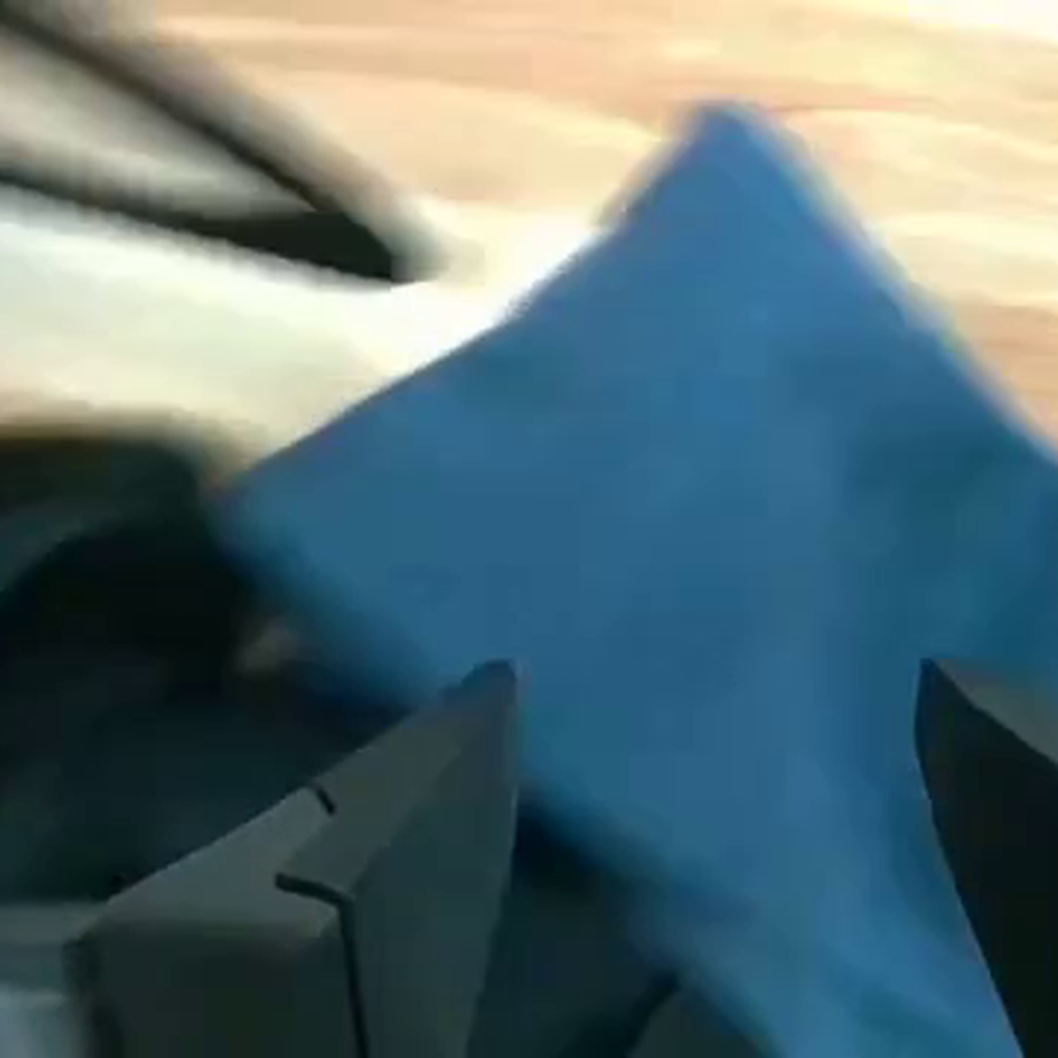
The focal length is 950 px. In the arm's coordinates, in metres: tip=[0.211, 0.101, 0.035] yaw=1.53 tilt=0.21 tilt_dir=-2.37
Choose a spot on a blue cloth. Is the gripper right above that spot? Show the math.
Blue cloth: pixel (803, 504)
Going straight down, the gripper lands at: (748, 580)
Gap right in the picture ≈ 0.007 m
Gap up in the picture ≈ 0.013 m
Picture right, in the arm's axes = (cos(yaw), sin(yaw)) = (cos(1.53), sin(1.53)) = (0.041, 0.999)
Picture up, in the arm's axes = (-sin(yaw), cos(yaw)) = (-0.999, 0.041)
Move = gap right × picture right + gap up × picture up = 0.007 × (0.041, 0.999) + 0.013 × (-0.999, 0.041) = (-0.013, 0.008) m
Goal = tip + move = (0.211, 0.101) + (-0.013, 0.008) = (0.198, 0.109) m
Length of the move = √((-0.013)² + 0.008²) = 0.015 m
Lined up (within 0.02 m)? 0.015 < 0.02, so yes
